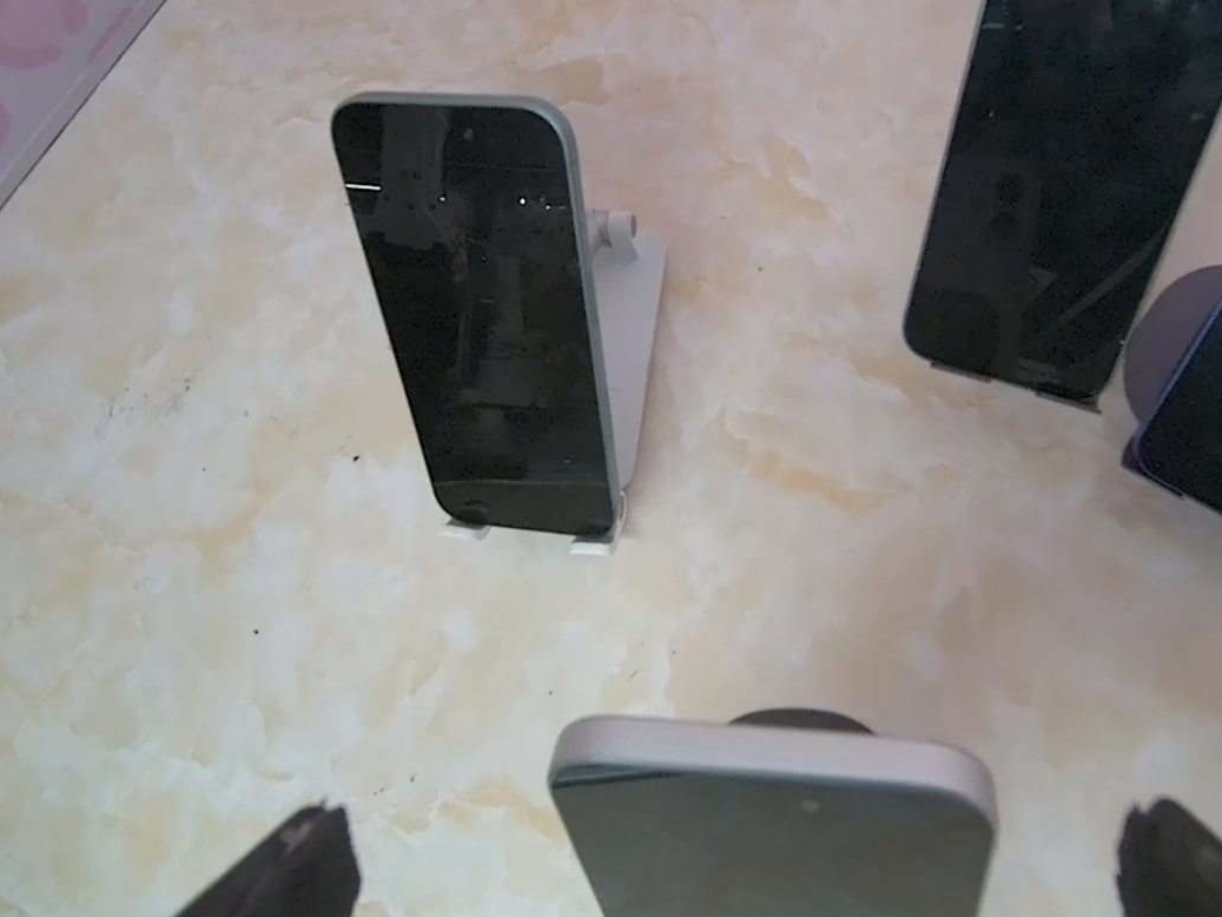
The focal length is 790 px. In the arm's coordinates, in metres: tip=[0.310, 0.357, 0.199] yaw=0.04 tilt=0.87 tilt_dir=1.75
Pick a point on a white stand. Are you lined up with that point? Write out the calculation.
White stand: pixel (622, 245)
Where the gripper would land if it went straight down: (753, 828)
Gap right in the picture: about -0.068 m
Gap up in the picture: about 0.194 m
Picture right, in the arm's axes = (cos(yaw), sin(yaw)) = (cos(0.04), sin(0.04)) = (0.999, 0.040)
Picture up, in the arm's axes = (-sin(yaw), cos(yaw)) = (-0.040, 0.999)
Move = gap right * picture right + gap up * picture up = -0.068 * (0.999, 0.040) + 0.194 * (-0.040, 0.999) = (-0.076, 0.191) m
Goal = tip + move = (0.310, 0.357) + (-0.076, 0.191) = (0.234, 0.548) m
Distance to move = sqrt((-0.076)^2 + 0.191^2) = 0.206 m
Lined up (within 0.02 m)? 0.206 >= 0.02, so no
